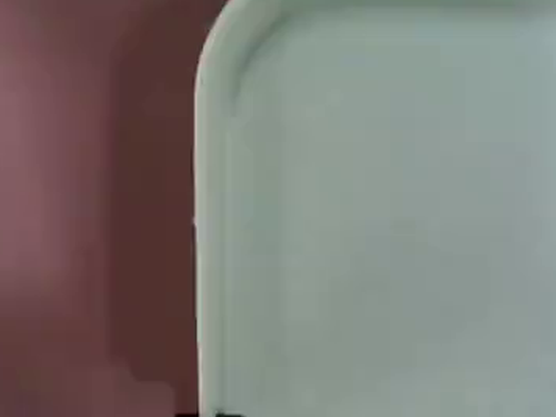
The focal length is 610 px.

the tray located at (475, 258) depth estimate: 17.5 cm
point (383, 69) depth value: 17.0 cm
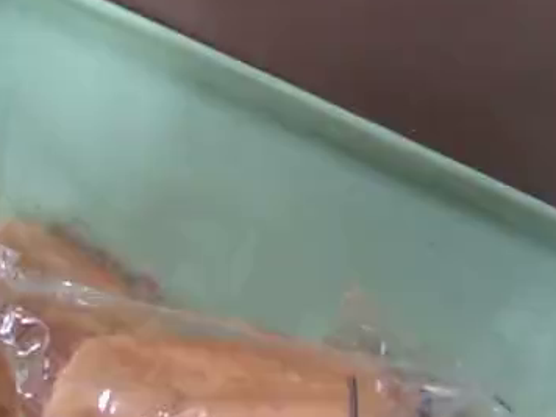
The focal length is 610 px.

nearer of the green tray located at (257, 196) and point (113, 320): point (113, 320)
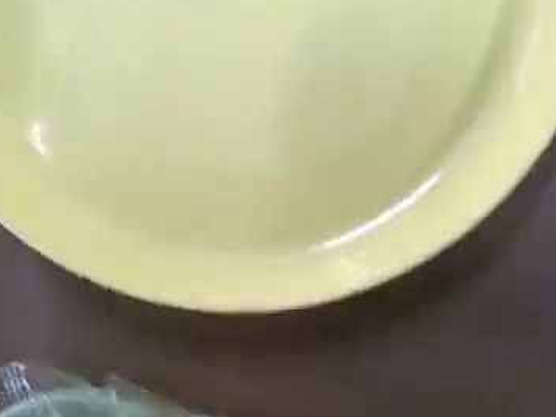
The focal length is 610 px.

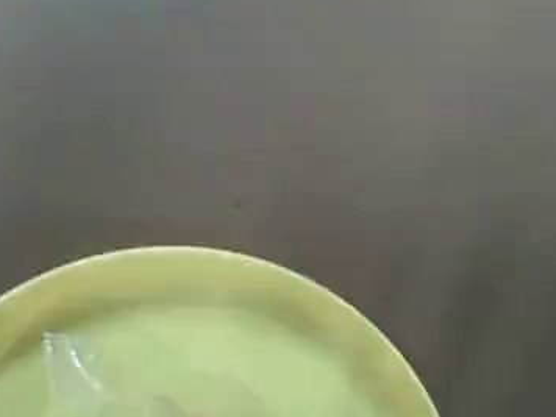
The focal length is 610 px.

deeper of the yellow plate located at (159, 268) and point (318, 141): point (318, 141)
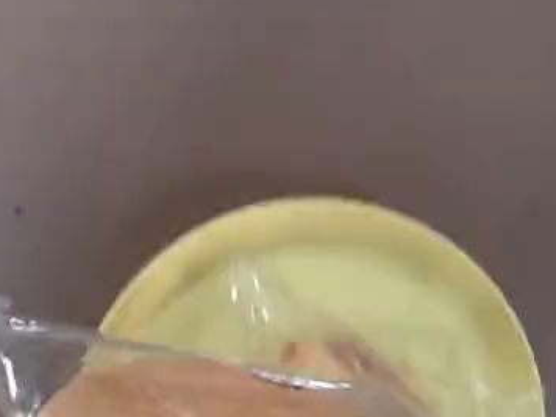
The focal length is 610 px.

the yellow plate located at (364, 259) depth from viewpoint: 24.7 cm
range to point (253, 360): 24.2 cm
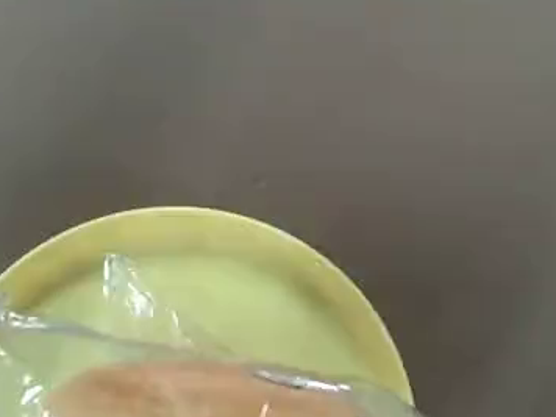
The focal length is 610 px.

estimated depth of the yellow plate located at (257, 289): 24.1 cm
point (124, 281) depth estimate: 23.3 cm
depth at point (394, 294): 25.7 cm
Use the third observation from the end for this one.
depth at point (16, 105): 20.2 cm
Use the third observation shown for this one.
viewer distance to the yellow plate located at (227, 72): 17.1 cm
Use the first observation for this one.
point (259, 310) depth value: 16.8 cm
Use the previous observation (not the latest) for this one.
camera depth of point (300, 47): 25.6 cm
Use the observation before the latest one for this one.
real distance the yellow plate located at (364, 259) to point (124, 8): 14.1 cm
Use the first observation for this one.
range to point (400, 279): 17.3 cm
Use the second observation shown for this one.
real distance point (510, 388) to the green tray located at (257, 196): 11.3 cm
